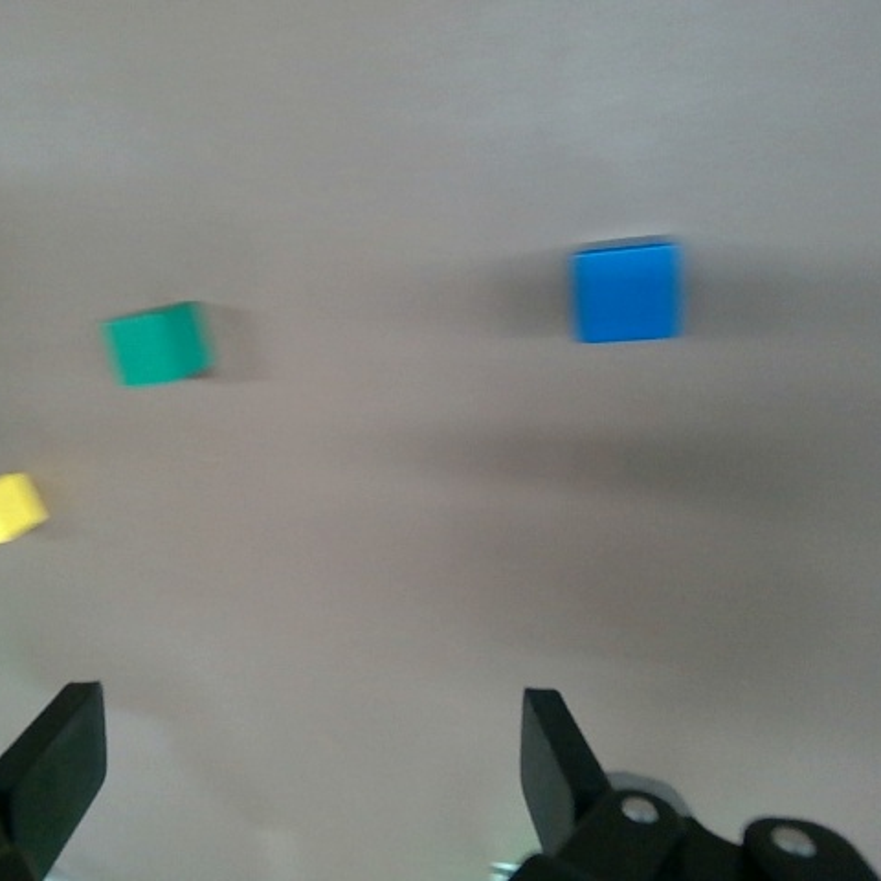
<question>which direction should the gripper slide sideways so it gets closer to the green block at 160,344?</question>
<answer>left</answer>
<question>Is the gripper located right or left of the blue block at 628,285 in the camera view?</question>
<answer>left</answer>
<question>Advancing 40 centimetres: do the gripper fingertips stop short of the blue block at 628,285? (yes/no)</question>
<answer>no</answer>
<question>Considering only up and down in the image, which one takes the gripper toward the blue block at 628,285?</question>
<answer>up</answer>
